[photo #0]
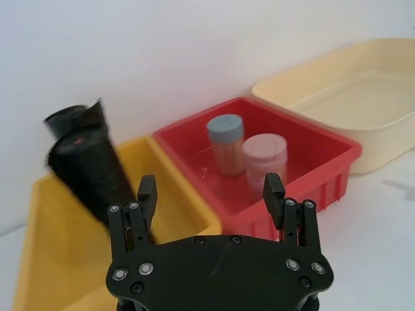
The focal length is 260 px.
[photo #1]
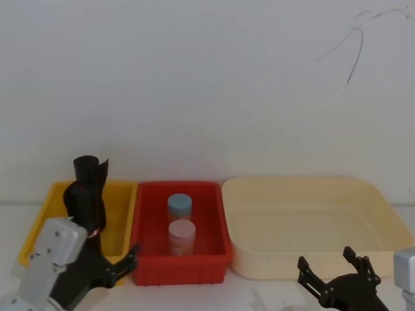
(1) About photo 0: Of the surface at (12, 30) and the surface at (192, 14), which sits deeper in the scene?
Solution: The surface at (192, 14)
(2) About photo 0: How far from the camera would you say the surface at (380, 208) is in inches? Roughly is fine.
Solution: ~11 inches
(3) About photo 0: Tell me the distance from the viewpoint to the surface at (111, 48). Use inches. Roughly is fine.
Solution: ~13 inches
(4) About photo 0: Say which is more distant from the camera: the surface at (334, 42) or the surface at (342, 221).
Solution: The surface at (334, 42)
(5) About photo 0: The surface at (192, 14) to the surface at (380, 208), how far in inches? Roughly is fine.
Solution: ~13 inches
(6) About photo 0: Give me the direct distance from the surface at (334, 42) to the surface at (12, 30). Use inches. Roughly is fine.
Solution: ~20 inches
